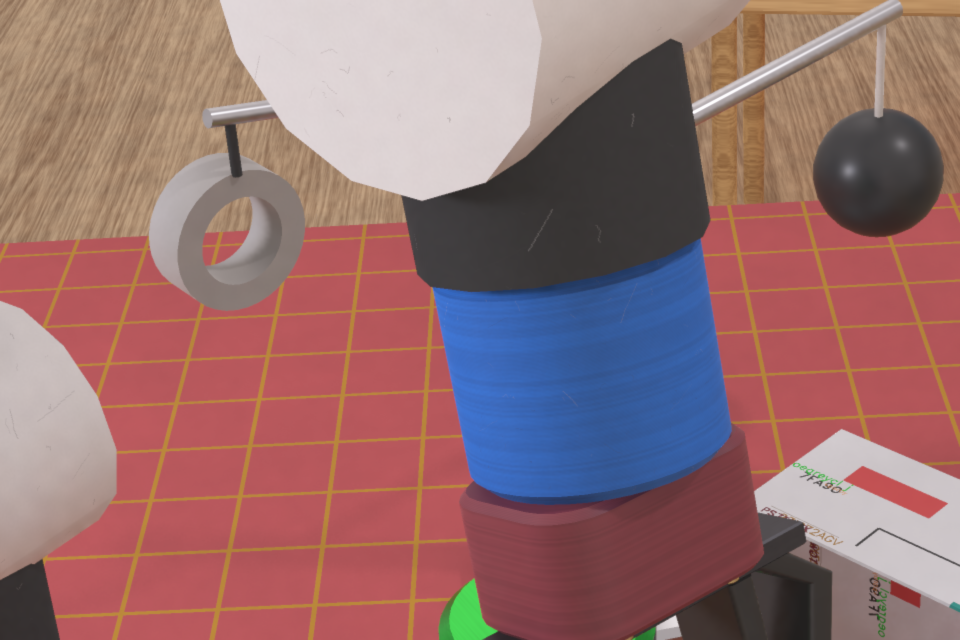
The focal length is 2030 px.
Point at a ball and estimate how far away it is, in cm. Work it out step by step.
Location: (878, 172)
Edges: (813, 172), (943, 172)
Size in the image = 943 − 813 = 130 px
Physical size ≈ 5.5 cm
Distance from the camera = focal length × physical size ÷ size in the image = 2030 × 5.5 ÷ 130 = 85.9 cm
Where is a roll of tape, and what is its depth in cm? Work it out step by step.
Location: (193, 216)
Edges: (164, 188), (289, 272)
Size in the image = √((289 − 164)² + (272 − 188)²) = 151 px
Physical size ≈ 5.4 cm
Distance from the camera = focal length × physical size ÷ size in the image = 2030 × 5.4 ÷ 151 = 72.6 cm
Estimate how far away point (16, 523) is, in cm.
61.3
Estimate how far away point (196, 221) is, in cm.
67.8
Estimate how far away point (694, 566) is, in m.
0.448
